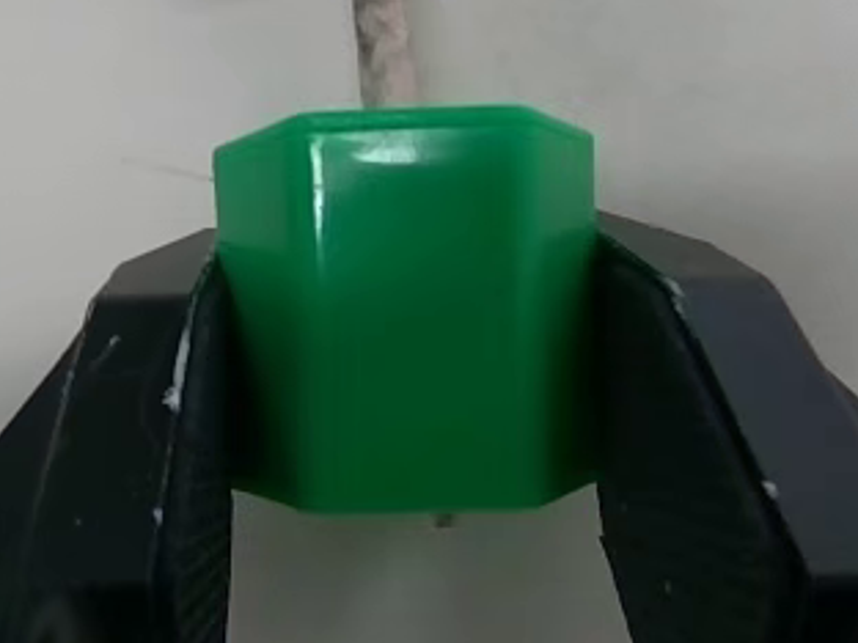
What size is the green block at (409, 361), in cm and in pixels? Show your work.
True size: about 2.9 cm
Edges: (402, 111), (414, 510)
Apparent size = sqrt((414 - 402)^2 + (510 - 111)^2) = 399 px
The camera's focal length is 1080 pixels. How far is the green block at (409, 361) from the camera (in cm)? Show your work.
Distance from the camera = focal length * true size / apparent size = 1080 * 2.9 / 399 = 7.8 cm
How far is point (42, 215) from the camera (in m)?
0.109
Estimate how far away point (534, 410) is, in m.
0.077
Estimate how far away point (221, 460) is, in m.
0.082
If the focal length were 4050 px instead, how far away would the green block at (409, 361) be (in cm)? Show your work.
Distance from the camera = focal length * true size / apparent size = 4050 * 2.9 / 399 = 29.4 cm
